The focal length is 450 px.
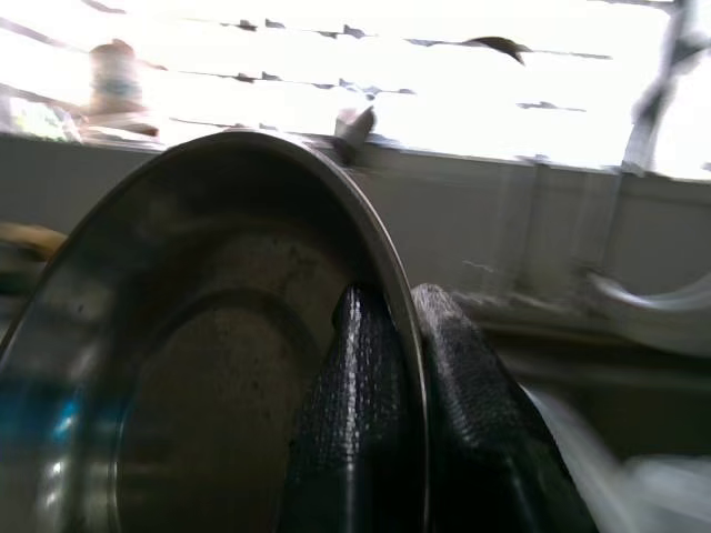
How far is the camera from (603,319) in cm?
45.7

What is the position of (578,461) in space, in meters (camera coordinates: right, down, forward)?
(0.172, 0.155, 0.345)

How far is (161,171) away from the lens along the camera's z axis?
5.76 inches

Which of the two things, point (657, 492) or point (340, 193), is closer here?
point (340, 193)

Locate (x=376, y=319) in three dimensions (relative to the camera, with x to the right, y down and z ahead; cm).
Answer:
(0.3, 1.0, 7.7)

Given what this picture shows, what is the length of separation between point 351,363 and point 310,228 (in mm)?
71

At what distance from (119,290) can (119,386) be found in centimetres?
3.8

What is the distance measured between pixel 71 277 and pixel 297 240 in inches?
3.65

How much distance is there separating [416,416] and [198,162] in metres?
0.11

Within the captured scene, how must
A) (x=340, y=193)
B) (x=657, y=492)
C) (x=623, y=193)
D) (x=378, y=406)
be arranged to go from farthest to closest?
1. (x=623, y=193)
2. (x=657, y=492)
3. (x=340, y=193)
4. (x=378, y=406)

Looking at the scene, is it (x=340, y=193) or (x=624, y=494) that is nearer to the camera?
(x=340, y=193)

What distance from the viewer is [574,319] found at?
18.44 inches

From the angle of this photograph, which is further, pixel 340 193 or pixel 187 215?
pixel 187 215

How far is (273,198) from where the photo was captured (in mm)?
137

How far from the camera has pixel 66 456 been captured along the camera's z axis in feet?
0.54

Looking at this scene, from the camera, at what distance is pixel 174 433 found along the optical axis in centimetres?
15.7

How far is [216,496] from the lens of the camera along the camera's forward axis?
0.447 feet

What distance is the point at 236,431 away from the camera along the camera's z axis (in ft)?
0.46

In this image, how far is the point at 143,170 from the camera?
14.9cm

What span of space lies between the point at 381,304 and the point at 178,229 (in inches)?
4.37

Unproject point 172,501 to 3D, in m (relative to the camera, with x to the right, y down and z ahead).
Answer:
(-0.061, 0.079, 0.148)

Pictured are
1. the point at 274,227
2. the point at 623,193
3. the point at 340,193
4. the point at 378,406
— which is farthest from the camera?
the point at 623,193

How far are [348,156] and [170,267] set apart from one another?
19.34 inches
